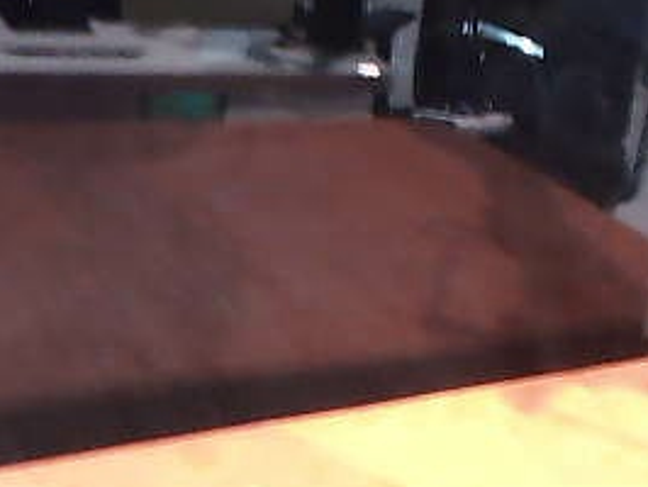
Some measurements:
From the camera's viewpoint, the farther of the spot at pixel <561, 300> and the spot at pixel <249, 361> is the spot at pixel <561, 300>.
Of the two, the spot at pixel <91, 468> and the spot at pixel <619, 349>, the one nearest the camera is the spot at pixel <91, 468>.
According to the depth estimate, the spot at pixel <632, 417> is 60.1 cm from the camera.
